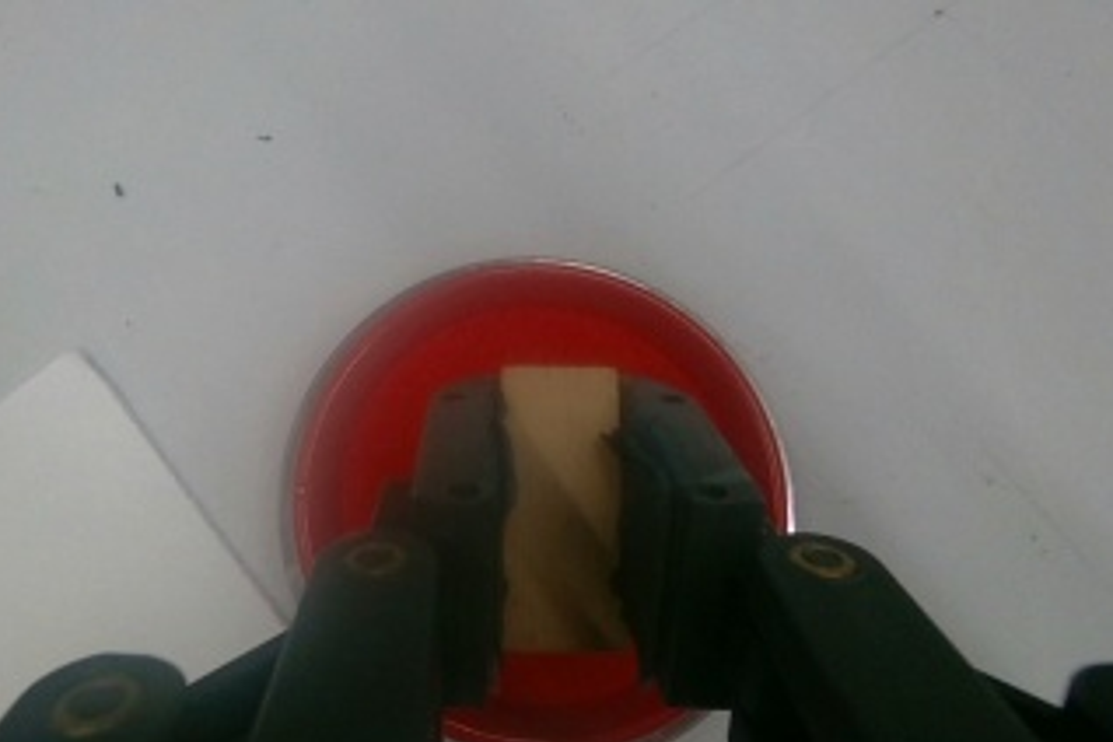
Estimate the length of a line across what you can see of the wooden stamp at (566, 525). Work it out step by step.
Physical size ≈ 3.5 cm
Edge pixels: (564, 368), (568, 651)
Size in pixels = √((568 - 564)² + (651 - 368)²) = 283 px
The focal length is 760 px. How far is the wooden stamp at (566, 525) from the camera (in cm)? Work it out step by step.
Depth = focal length · physical size / size in pixels = 760 · 3.5 / 283 = 9.4 cm
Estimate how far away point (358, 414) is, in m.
0.12
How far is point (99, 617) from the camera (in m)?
0.12
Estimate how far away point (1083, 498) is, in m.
0.14
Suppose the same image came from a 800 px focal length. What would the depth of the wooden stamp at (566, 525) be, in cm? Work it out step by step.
Depth = focal length · physical size / size in pixels = 800 · 3.5 / 283 = 9.9 cm
